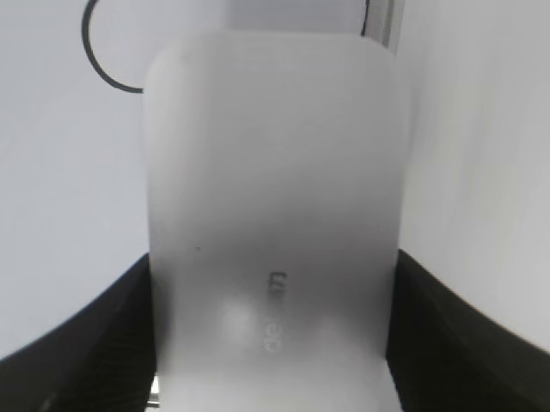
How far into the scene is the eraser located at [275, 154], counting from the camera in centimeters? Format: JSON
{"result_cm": 9.3}
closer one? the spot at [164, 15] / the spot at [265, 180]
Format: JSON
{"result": "spot at [265, 180]"}
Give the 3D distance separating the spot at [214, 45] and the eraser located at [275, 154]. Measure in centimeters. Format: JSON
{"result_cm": 2.6}
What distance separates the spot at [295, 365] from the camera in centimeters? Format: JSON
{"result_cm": 10.3}
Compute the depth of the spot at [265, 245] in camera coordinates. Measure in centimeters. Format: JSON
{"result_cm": 9.6}
